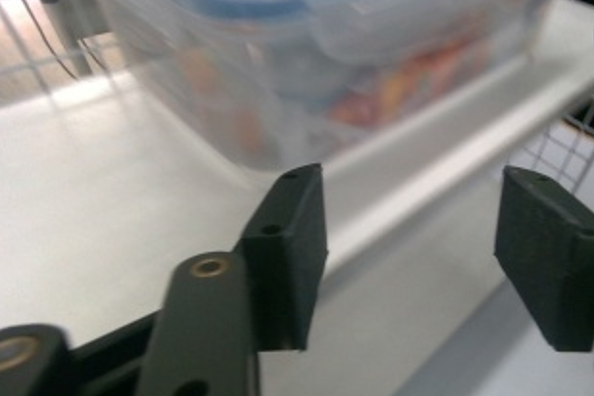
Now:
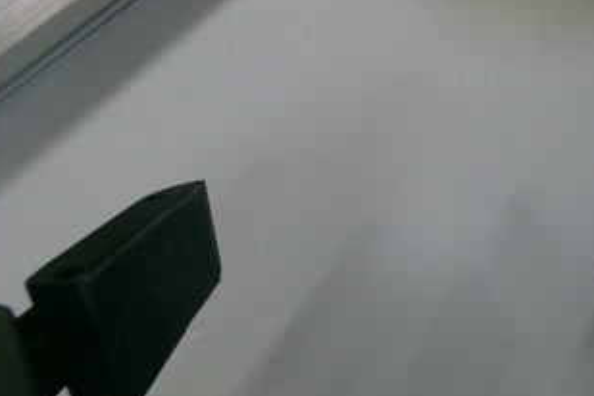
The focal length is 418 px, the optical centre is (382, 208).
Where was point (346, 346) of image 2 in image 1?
out of view
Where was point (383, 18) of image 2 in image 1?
out of view
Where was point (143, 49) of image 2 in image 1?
out of view
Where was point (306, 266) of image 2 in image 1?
out of view
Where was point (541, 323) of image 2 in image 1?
out of view
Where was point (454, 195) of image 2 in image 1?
out of view
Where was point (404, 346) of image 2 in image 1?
out of view
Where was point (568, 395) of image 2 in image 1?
out of view
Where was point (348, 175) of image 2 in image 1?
out of view
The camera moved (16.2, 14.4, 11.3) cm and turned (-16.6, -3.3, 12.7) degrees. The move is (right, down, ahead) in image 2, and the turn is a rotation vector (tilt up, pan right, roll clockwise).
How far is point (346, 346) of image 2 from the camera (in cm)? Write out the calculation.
In image 1: out of view, so can't triangulate
Depth ~ 12.2 cm
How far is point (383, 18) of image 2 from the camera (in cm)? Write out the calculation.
In image 1: out of view, so can't triangulate
Depth ~ 18.3 cm
